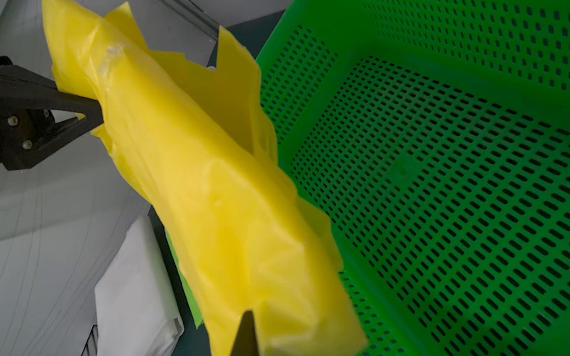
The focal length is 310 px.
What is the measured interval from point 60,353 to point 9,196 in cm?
35.5

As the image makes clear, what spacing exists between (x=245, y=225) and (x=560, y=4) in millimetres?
223

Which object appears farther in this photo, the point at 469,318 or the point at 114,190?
the point at 114,190

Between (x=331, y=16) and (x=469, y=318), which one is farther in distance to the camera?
(x=331, y=16)

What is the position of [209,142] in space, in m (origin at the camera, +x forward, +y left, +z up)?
(0.087, 0.022, 0.010)

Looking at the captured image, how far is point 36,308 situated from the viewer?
1.998ft

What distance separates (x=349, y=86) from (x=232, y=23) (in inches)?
17.32

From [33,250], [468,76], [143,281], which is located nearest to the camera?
[468,76]

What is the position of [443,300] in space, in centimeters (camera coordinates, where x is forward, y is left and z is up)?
(26.2, -12.0, -8.7)

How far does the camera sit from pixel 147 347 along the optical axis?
1.448 ft

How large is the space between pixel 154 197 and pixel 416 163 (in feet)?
0.868

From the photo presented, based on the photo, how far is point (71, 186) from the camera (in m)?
0.602

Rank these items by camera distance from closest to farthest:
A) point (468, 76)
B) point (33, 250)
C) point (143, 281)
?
point (468, 76)
point (143, 281)
point (33, 250)

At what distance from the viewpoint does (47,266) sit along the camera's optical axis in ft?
1.982

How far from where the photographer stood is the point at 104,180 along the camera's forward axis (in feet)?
2.103

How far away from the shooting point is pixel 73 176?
59.9 cm

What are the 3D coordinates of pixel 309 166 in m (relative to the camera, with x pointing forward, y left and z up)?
(0.392, -0.028, 0.014)

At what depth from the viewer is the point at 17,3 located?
0.484 metres

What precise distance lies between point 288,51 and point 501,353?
31.0cm

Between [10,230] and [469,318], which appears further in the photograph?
[10,230]

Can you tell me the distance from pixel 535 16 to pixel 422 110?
4.74 inches

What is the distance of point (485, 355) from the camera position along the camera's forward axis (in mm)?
238

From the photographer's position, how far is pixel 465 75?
0.290 meters
